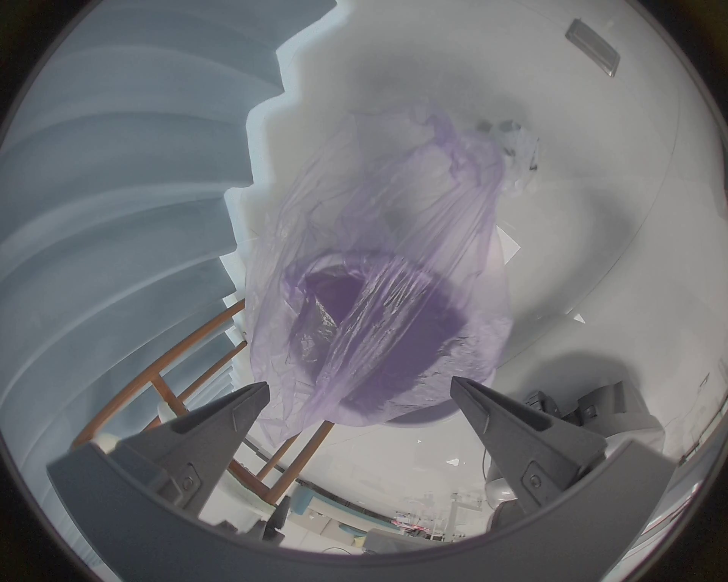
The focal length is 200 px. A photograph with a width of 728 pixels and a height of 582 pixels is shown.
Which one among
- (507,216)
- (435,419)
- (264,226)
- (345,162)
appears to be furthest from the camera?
(264,226)

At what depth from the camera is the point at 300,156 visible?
343 millimetres

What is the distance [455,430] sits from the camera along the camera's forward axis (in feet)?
1.774

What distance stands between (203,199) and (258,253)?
0.661 ft

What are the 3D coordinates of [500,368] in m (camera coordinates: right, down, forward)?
(0.321, 0.180, 0.383)

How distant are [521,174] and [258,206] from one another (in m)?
0.536

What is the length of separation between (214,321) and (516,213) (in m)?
0.705

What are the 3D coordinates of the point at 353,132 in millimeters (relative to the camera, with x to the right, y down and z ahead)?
(-19, -286, 295)

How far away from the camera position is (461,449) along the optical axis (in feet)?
1.900

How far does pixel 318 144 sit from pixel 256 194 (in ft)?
0.683

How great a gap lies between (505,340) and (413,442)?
587 millimetres

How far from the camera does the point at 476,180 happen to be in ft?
0.881

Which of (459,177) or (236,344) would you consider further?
(236,344)

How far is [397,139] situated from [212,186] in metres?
0.379

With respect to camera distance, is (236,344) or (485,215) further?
(236,344)

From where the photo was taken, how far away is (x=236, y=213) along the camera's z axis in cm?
46.8

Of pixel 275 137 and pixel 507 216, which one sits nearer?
pixel 507 216

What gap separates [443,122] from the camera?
24.6 centimetres

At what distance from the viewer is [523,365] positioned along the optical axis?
1.169 ft

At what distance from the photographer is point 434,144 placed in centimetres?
27.0

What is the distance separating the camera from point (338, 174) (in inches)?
13.40

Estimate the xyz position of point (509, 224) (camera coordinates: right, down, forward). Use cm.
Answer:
(24.8, -11.2, 27.5)

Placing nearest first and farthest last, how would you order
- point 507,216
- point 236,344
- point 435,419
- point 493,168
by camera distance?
1. point 435,419
2. point 493,168
3. point 507,216
4. point 236,344
